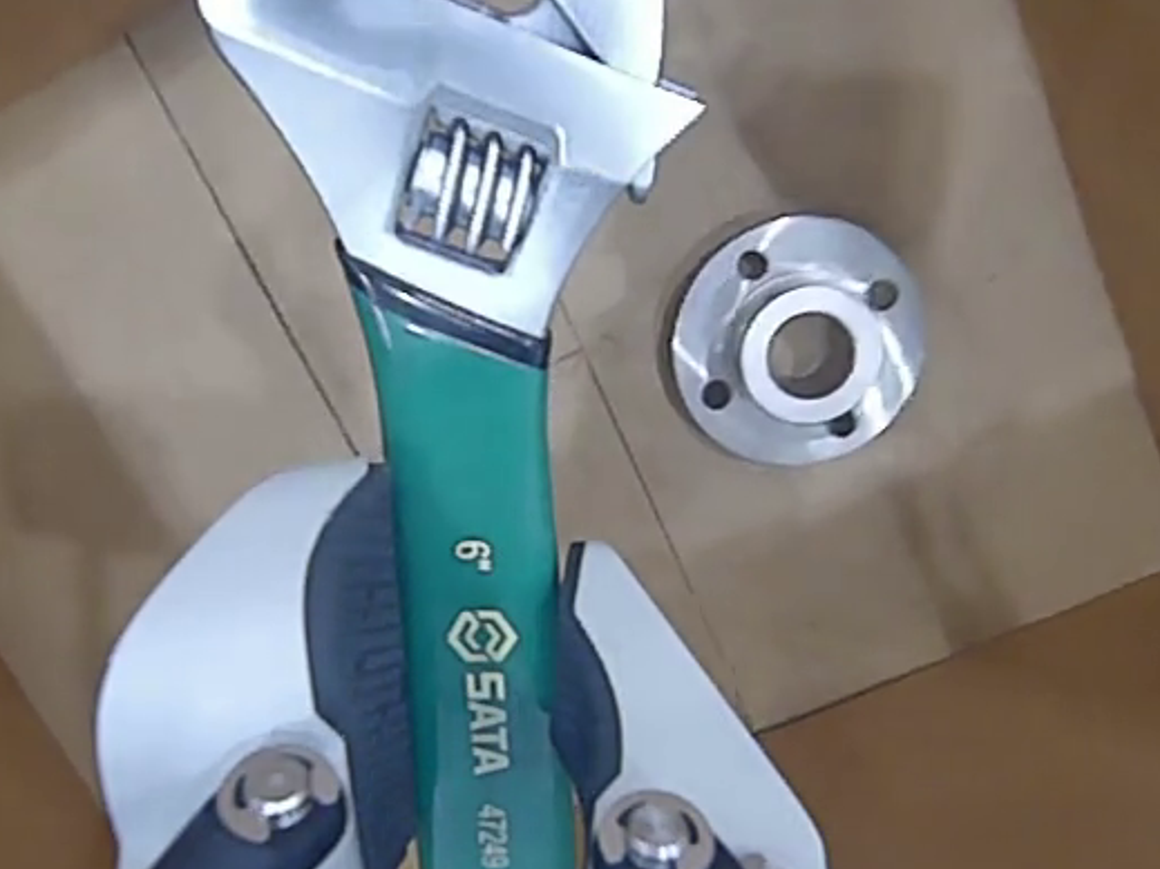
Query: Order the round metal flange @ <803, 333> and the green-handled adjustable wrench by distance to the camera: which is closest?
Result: the green-handled adjustable wrench
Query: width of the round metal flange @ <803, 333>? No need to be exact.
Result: roughly 59 millimeters
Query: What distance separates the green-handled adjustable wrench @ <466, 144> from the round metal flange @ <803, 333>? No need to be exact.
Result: roughly 170 millimeters
